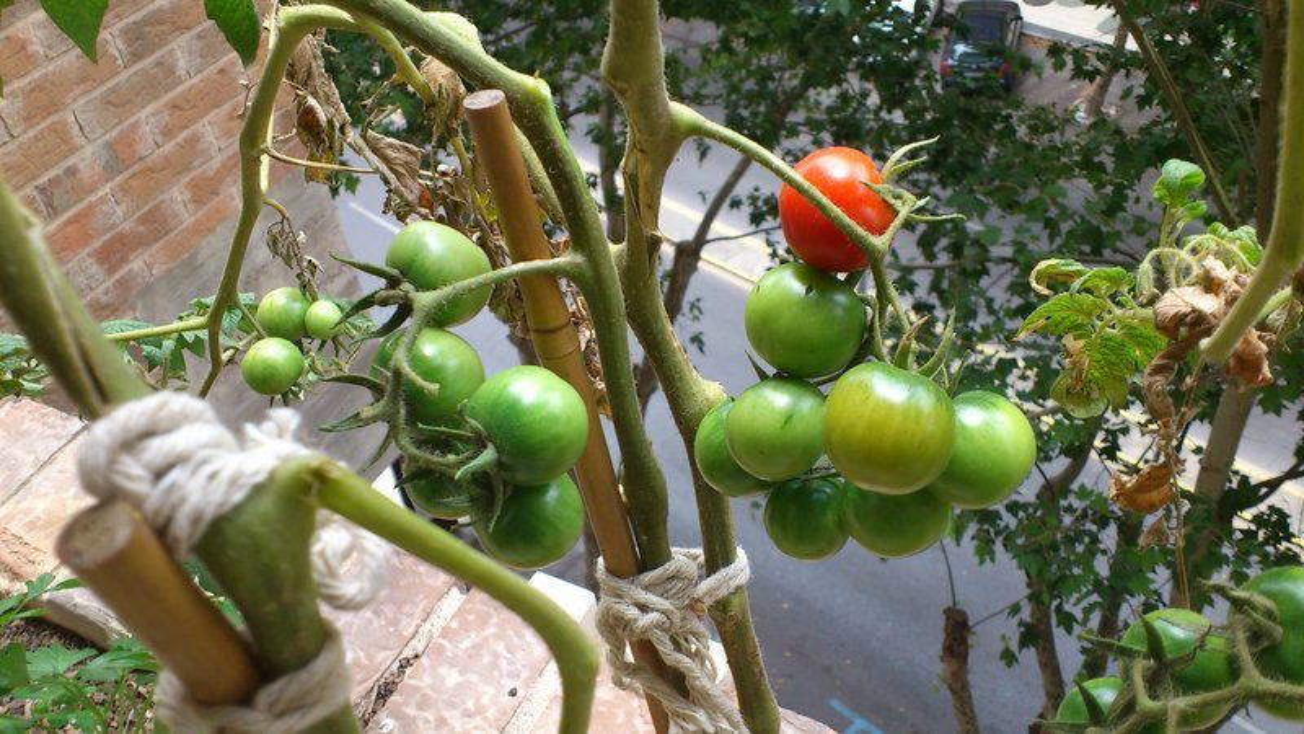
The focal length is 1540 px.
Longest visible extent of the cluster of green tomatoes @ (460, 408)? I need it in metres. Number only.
0.123

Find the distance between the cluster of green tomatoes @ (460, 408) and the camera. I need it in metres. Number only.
0.492

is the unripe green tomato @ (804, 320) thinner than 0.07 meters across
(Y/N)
Y

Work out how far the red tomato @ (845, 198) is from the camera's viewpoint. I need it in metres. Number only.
0.511

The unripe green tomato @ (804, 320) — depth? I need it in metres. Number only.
0.500

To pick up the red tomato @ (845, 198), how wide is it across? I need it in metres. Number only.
0.038

